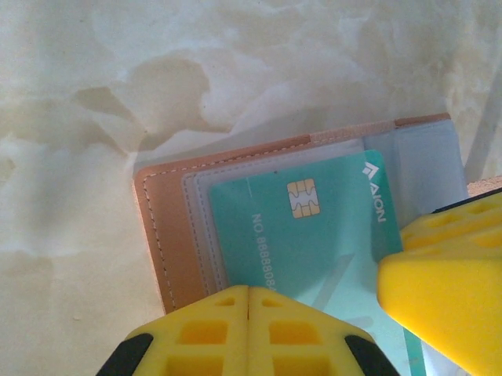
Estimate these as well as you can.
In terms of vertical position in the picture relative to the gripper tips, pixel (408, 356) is further down.
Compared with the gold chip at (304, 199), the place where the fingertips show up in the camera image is lower.
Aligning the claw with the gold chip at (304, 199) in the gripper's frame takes 1.6 cm to the right and 3.1 cm up.
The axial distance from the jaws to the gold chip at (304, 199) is 0.9 cm.
